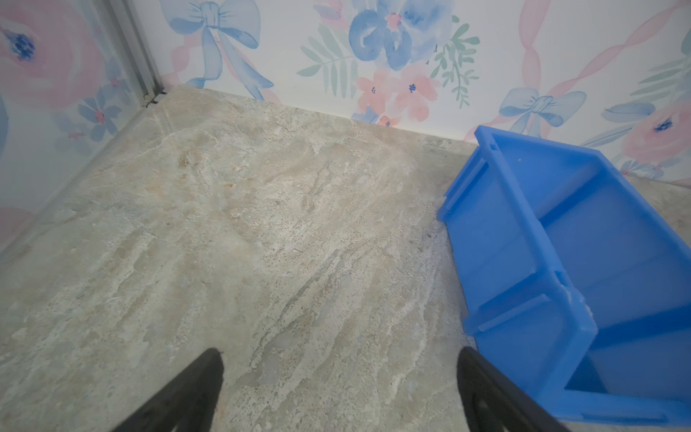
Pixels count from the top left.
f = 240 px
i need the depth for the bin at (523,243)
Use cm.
19.0 cm.
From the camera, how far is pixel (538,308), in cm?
16.9 cm.
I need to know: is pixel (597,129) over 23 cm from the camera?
Yes.
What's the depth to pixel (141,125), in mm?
340 mm.
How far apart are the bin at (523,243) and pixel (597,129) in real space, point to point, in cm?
47.3 cm.
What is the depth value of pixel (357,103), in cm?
44.3 cm.
